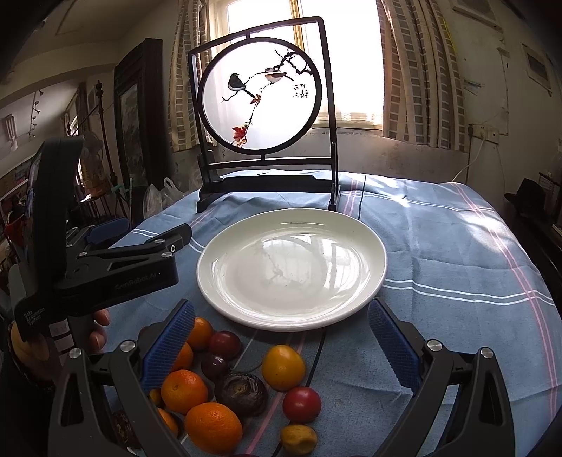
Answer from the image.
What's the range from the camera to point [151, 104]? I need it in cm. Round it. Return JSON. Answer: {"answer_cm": 113}
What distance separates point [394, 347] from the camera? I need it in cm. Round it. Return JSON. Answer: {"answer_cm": 8}
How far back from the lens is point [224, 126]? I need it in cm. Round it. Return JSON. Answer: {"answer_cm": 46}
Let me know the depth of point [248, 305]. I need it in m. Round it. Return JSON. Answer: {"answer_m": 0.24}
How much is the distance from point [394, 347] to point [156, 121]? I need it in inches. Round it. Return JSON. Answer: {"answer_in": 69}
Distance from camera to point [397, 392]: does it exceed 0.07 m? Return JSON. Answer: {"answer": true}
